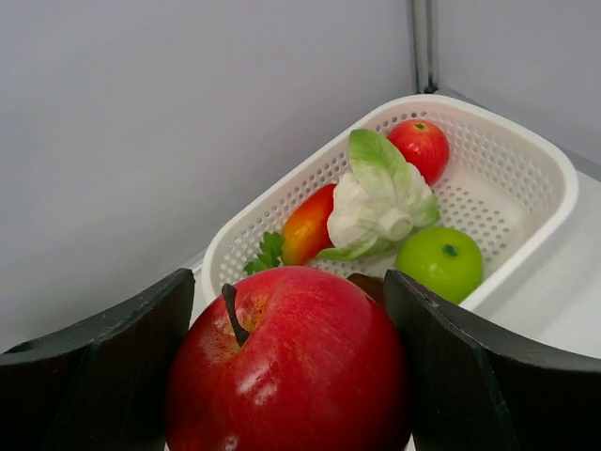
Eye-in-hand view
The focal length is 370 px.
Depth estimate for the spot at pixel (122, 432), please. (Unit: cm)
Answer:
8.5 cm
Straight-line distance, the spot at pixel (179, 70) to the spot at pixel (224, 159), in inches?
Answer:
5.2 in
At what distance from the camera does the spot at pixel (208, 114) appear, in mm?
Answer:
448 mm
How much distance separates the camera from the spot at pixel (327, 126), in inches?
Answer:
21.9 in
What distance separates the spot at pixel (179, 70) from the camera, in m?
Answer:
0.398 m
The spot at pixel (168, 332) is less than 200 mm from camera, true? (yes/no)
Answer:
yes
